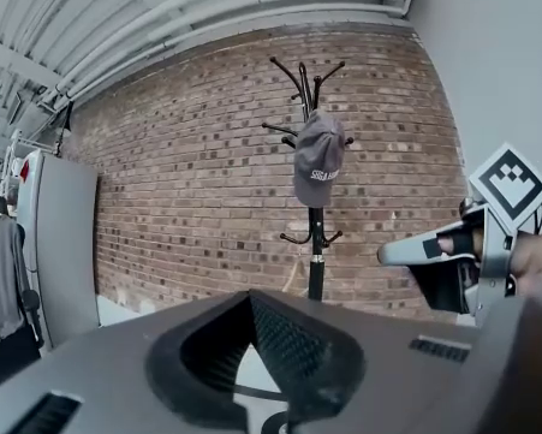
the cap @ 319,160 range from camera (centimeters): 47.3
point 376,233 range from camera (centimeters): 90.8
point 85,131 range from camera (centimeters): 133.0
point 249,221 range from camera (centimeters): 101.1
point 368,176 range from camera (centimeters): 91.6
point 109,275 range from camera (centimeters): 119.5
